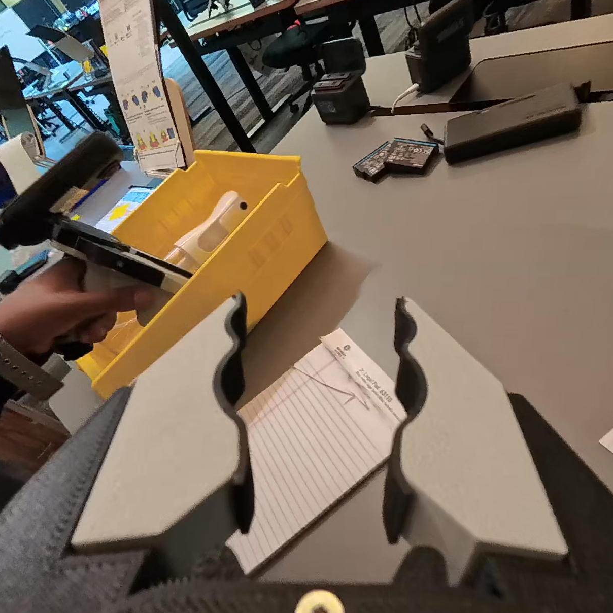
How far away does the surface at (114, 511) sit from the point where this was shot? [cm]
6.5 cm
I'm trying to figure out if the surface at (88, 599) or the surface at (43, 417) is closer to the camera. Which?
the surface at (88, 599)
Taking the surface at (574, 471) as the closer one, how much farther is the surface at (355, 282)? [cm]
34.8 cm
